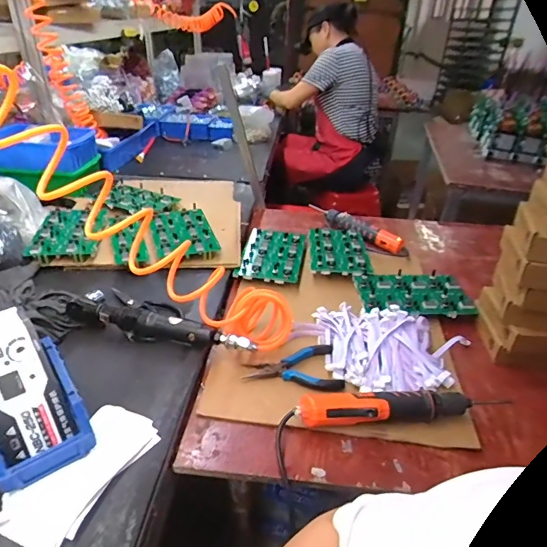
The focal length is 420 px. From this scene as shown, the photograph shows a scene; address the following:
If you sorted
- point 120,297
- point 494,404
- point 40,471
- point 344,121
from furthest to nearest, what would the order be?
1. point 344,121
2. point 120,297
3. point 494,404
4. point 40,471

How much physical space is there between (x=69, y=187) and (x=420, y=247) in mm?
832

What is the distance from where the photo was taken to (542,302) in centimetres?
65.8

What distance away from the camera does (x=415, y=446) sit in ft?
1.869

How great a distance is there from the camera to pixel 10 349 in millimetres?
492

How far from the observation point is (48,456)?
0.458 m

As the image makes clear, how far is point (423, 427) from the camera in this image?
582mm

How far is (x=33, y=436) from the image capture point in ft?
1.571

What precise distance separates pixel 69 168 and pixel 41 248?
0.392m

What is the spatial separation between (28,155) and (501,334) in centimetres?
123.3

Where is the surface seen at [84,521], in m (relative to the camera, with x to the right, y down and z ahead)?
(-0.195, 0.257, 0.433)

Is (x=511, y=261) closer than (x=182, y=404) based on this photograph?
No

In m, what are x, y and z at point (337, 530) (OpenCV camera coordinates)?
(0.054, 0.217, 0.353)

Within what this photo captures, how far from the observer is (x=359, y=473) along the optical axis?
0.533 metres

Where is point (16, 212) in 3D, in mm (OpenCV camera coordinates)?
(-552, -132, 899)

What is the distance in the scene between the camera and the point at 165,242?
890mm

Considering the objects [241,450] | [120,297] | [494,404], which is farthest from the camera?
[120,297]

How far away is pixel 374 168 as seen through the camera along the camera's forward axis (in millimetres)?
2699

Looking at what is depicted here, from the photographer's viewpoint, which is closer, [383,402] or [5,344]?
[5,344]

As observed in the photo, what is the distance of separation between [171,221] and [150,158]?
2.515 ft

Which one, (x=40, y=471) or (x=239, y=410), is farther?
(x=239, y=410)

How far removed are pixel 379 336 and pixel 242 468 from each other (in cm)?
31.2

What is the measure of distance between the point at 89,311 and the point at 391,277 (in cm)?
59.3
